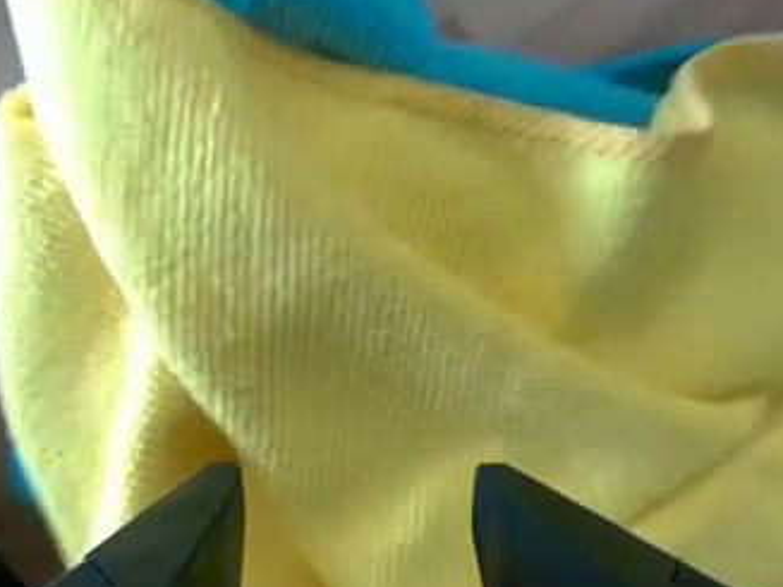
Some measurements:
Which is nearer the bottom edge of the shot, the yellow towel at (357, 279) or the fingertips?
the fingertips
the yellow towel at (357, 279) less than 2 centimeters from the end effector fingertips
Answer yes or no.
no
